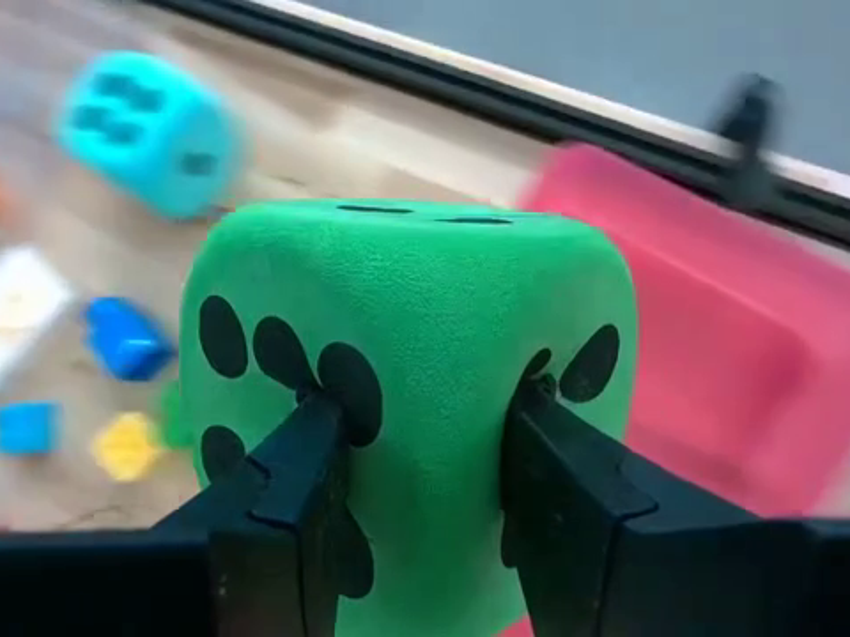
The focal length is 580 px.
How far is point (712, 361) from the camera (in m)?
0.319
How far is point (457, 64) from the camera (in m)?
0.386
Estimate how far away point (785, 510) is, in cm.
29.4
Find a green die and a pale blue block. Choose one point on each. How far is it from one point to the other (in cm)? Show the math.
Green die: pixel (399, 303), depth ≈ 8.5 cm
Pale blue block: pixel (147, 126), depth ≈ 34.8 cm
Gap in the image plane ≈ 17.9 cm
Depth gap = 34.8 − 8.5 = 26.3 cm
Distance = √(gap in the image plane² + depth gap²) = √(17.9² + 26.3²) = 31.8 cm
